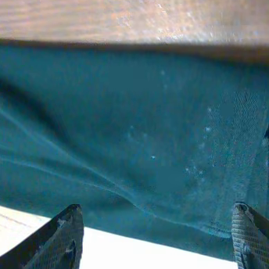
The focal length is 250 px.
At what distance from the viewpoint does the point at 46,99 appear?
22.6cm

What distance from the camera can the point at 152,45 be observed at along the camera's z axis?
0.594 feet

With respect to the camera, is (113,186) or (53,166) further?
(53,166)

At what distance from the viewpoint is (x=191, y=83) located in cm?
17.0

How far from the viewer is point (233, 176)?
18.0 cm

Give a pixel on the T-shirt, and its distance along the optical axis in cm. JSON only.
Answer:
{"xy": [103, 125], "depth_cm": 21.1}

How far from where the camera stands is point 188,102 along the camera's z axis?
17.5 centimetres

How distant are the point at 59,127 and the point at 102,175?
0.055 meters

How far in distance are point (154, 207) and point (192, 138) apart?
70 mm

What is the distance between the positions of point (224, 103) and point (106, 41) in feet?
0.328

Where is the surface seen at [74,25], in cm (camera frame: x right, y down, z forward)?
(-4.6, -8.5, 20.0)

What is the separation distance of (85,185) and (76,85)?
0.098 meters

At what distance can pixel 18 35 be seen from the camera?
0.225 metres

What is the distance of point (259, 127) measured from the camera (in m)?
0.158

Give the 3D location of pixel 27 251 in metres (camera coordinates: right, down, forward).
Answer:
(-0.026, 0.028, 0.064)

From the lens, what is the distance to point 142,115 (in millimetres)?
195

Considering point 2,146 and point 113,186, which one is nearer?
point 113,186

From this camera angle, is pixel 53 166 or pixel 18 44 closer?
pixel 18 44
